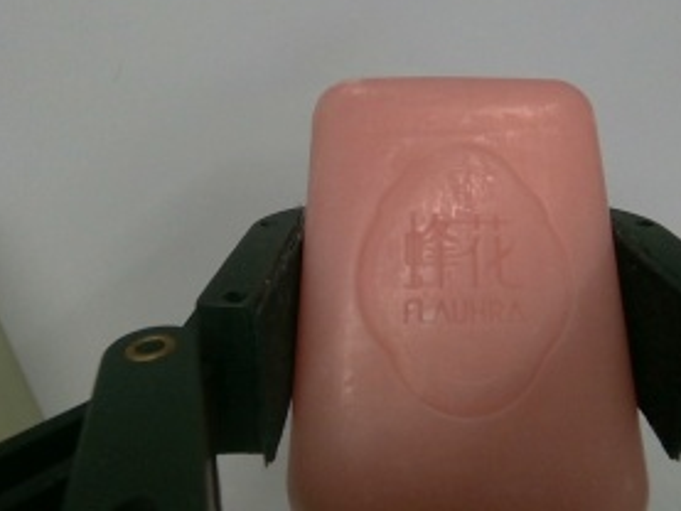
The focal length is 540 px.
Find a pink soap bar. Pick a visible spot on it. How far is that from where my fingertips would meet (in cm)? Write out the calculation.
Where the fingertips would meet: pixel (439, 251), depth ≈ 11.4 cm
Pink soap bar: pixel (463, 401), depth ≈ 6.8 cm
Ahead = object depth − fingertip depth = 6.8 − 11.4 = -4.6 cm
Right of the fingertips ≈ -0.1 cm
Down from the fingertips ≈ 1.6 cm
Distance = √(ahead² + right² + down²) = √((-4.6)² + (-0.1)² + 1.6²) = 4.9 cm
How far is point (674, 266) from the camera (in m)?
0.073
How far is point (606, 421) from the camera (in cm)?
7.0
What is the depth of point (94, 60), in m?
0.202
